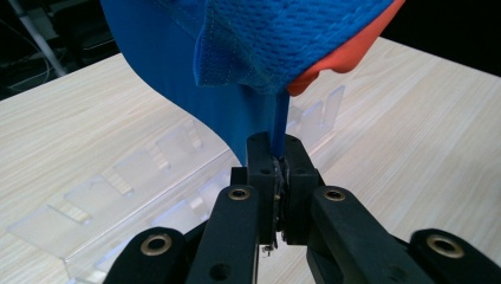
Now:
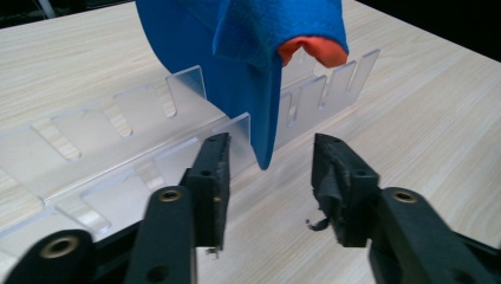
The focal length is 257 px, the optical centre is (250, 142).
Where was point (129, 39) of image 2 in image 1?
[123, 91]
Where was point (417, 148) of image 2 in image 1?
[392, 167]
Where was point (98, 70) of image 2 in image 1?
[99, 126]
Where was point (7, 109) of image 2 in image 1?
[25, 176]
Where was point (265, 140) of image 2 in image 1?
moved
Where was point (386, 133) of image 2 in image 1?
[363, 155]
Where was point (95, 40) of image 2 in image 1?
[93, 97]
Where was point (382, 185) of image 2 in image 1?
hidden
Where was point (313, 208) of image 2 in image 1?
hidden
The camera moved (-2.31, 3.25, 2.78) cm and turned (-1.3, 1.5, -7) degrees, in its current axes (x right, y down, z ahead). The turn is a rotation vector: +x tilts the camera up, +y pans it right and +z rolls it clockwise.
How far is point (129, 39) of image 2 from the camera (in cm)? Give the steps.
Same point in image 1: (123, 91)
Lens distortion: small
Without the rotation = (123, 91) rotated by (1.3, -1.5, 7) degrees = (122, 68)
Shift in y = 68 - 39 = 29 px
Pixels from centre = 68 - 142 = -74 px
Depth = (focal length * move down - pixels from centre * move ahead) / shift = (257 * 3.25 - (-74) * 2.78) / 29 = (835.25 - (-205.72)) / 29 = 1040.97 / 29 = 35.9 cm
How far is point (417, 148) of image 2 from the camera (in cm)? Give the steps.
Same point in image 1: (392, 167)
Lens distortion: small
Without the rotation = (392, 167) rotated by (1.3, -1.5, 7) degrees = (379, 177)
Shift in x = 379 - 417 = -38 px
Pixels from centre = 379 - 250 = 129 px
Depth = (focal length * move right - pixels from centre * move ahead) / shift = (257 * (-2.31) - 129 * 2.78) / (-38) = (-593.67 - 358.62) / (-38) = -952.29 / (-38) = 25.1 cm
